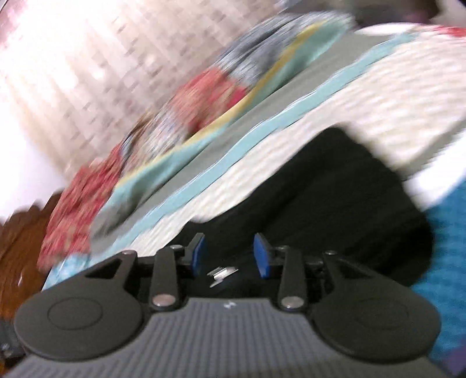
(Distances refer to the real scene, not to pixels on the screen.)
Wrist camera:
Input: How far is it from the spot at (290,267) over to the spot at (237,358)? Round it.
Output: 0.05 metres.
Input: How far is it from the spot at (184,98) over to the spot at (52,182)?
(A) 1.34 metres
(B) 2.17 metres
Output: A
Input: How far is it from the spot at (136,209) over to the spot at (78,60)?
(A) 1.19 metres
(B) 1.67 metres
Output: A
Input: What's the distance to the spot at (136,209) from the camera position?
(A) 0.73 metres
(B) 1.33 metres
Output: A
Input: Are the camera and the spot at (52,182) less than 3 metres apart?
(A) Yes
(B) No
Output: A
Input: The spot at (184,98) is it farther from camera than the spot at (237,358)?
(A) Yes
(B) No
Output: A
